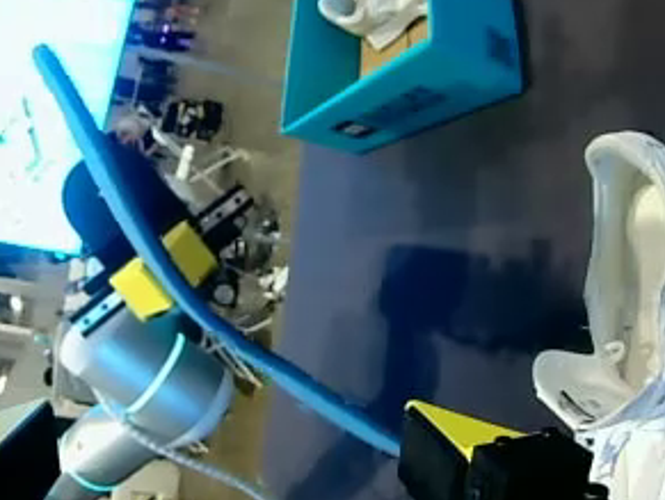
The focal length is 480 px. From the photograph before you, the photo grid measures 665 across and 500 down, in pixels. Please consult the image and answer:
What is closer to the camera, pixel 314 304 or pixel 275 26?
pixel 314 304

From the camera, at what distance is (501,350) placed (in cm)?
48.2

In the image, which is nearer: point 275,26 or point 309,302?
point 309,302

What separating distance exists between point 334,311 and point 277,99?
2952 millimetres

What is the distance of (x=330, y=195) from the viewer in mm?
871

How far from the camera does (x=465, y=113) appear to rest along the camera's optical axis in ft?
1.885

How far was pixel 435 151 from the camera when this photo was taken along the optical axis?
62.7 centimetres

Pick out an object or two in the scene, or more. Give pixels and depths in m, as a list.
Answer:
- insole (222, 336): 0.180 m

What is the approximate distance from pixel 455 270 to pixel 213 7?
237.82 inches

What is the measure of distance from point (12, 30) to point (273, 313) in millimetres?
2209

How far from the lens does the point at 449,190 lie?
1.957 feet

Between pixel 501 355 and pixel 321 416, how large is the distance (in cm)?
39.1

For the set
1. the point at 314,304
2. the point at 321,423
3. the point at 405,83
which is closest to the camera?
the point at 405,83

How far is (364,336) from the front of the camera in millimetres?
715

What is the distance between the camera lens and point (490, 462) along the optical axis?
0.078 m

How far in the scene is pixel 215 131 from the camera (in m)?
4.771

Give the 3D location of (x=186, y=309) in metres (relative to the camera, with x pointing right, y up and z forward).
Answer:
(-0.053, -0.022, 0.169)

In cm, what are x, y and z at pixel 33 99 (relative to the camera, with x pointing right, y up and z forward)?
(-103.7, 54.2, 140.0)
